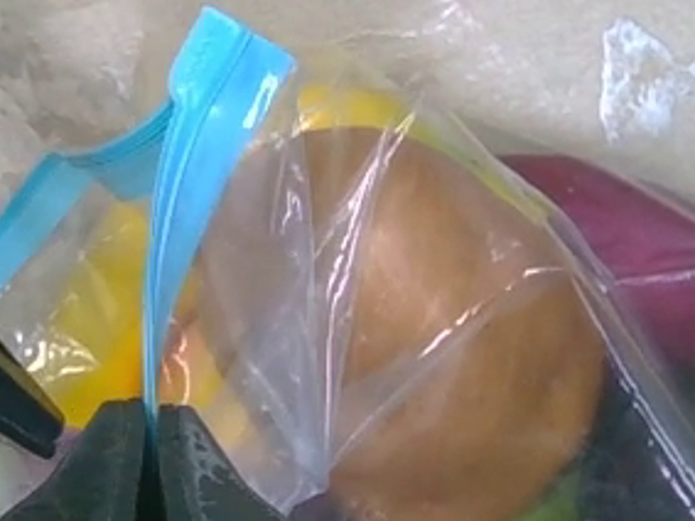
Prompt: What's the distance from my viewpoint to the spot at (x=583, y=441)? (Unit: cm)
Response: 25.2 centimeters

